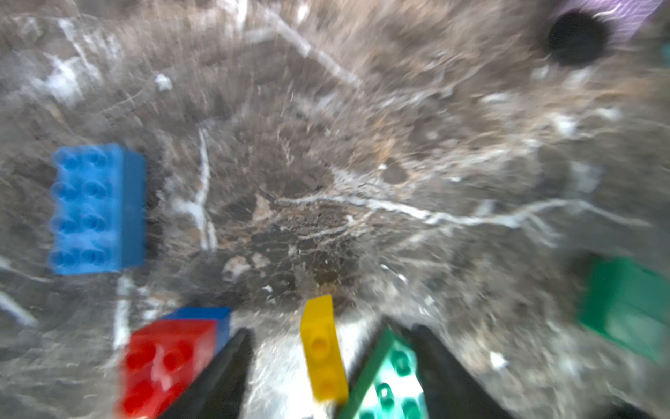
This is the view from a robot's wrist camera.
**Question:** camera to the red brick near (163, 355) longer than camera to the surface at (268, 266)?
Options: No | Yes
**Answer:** No

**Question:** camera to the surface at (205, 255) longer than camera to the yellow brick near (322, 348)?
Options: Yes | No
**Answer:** Yes

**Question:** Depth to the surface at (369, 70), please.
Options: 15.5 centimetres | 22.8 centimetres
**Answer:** 15.5 centimetres

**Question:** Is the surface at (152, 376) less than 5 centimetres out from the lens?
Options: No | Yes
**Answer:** No

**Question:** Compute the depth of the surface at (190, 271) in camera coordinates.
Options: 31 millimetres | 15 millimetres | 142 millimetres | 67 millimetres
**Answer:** 142 millimetres

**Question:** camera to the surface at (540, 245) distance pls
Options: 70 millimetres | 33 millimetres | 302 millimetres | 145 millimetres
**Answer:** 145 millimetres

